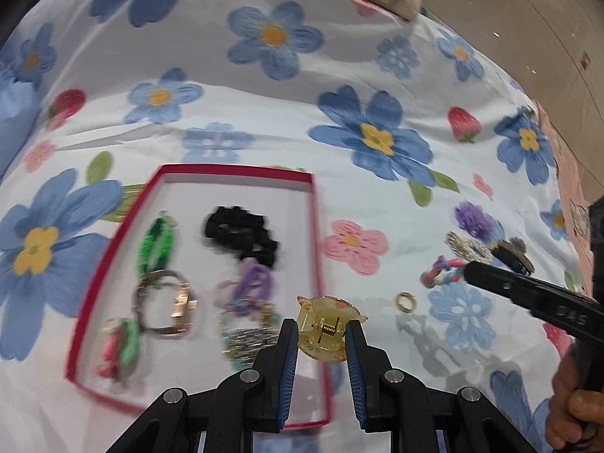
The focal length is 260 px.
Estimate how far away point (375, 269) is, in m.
0.28
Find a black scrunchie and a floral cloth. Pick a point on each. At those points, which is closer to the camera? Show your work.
Black scrunchie: pixel (242, 234), depth ≈ 24.2 cm
Floral cloth: pixel (249, 115), depth ≈ 37.6 cm
Comparison: 24.2 < 37.6
Closer: black scrunchie
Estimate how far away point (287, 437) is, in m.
0.15
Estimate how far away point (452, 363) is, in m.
0.22
